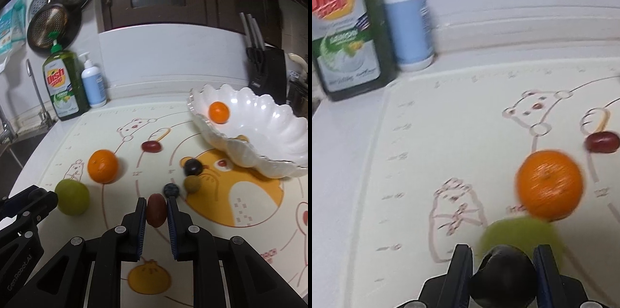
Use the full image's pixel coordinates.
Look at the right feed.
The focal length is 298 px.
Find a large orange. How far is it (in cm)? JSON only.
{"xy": [549, 183], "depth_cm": 18.9}
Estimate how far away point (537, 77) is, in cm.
37.4
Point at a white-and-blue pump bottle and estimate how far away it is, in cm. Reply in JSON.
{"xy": [408, 19], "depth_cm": 35.4}
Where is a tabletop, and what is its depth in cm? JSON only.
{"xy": [326, 188], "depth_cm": 24.4}
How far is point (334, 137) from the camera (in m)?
0.305
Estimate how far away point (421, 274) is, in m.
0.182
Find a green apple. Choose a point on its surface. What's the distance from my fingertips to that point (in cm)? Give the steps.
Where the fingertips would meet: at (501, 255), depth ≈ 13.1 cm
Green apple: at (517, 232), depth ≈ 14.9 cm
Forward = object depth − fingertip depth = 14.9 − 13.1 = 1.8 cm
Right of the fingertips ≈ 0.8 cm
Down from the fingertips ≈ -0.7 cm
Distance = √(forward² + right² + down²) = √(1.8² + 0.8² + (-0.7)²) = 2.1 cm
